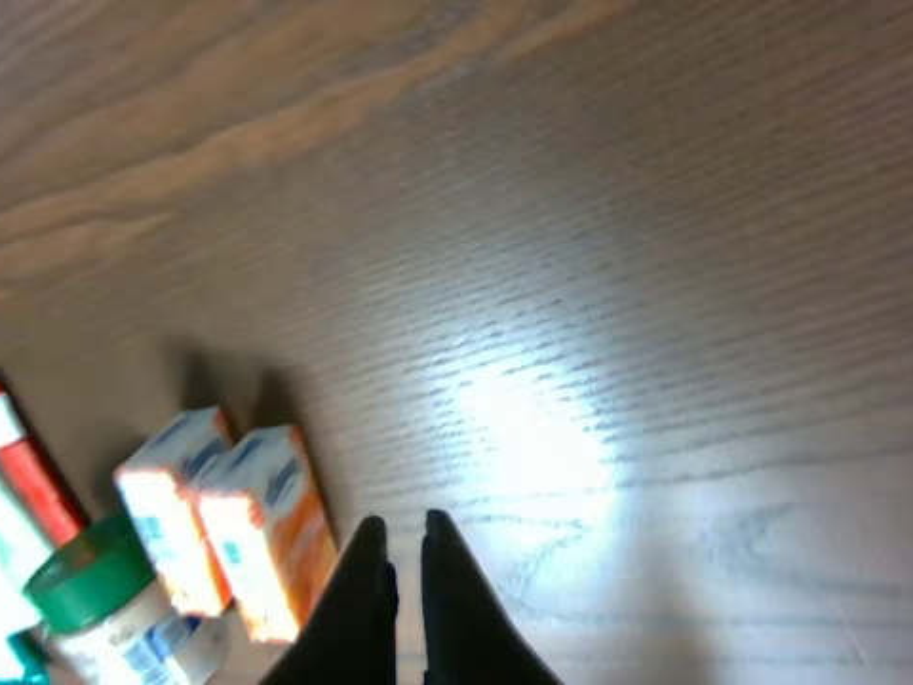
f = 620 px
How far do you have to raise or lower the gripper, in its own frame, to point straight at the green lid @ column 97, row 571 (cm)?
Down by 13.6 cm
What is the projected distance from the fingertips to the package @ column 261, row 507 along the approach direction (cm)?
11.6 cm
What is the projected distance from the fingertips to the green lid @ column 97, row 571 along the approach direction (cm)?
13.3 cm
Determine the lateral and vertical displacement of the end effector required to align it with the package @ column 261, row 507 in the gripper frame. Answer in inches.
Left by 2.0 in, down by 3.4 in
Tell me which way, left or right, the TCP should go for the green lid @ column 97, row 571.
Left
